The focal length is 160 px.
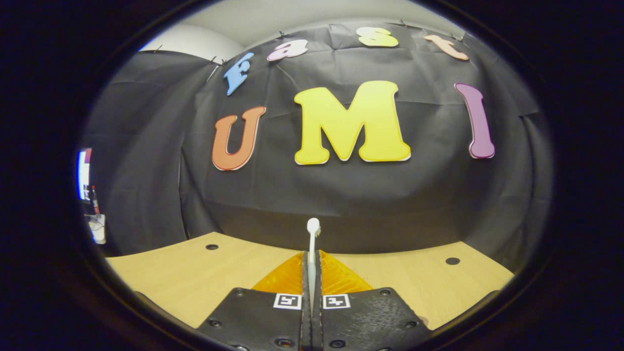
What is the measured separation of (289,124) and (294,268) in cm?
55.5

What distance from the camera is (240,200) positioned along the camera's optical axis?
0.61 metres

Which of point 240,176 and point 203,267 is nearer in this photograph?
point 203,267

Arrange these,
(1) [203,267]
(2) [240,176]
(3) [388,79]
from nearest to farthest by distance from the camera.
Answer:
1. (1) [203,267]
2. (3) [388,79]
3. (2) [240,176]

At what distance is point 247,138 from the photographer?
628 millimetres

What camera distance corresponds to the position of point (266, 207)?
1.854ft

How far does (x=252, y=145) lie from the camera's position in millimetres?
614

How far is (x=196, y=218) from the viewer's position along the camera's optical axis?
2.417 feet

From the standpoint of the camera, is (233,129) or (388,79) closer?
(388,79)

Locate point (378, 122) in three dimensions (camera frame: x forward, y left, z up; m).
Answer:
(0.438, -0.204, 0.188)

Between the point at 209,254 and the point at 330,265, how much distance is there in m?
0.58

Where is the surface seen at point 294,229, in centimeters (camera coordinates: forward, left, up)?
(54.3, 6.4, -22.2)

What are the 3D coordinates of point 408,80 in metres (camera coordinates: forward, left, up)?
(0.392, -0.341, 0.386)

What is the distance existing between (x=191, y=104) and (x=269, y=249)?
44.92 inches

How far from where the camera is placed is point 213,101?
765mm

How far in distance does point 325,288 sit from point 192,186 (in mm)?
963

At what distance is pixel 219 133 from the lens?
702 mm

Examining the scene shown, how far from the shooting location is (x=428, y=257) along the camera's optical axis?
362mm

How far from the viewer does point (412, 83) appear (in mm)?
386

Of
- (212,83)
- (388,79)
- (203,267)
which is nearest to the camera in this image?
(203,267)

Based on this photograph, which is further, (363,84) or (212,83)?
(212,83)

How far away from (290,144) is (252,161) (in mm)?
180

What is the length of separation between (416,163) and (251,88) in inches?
32.06
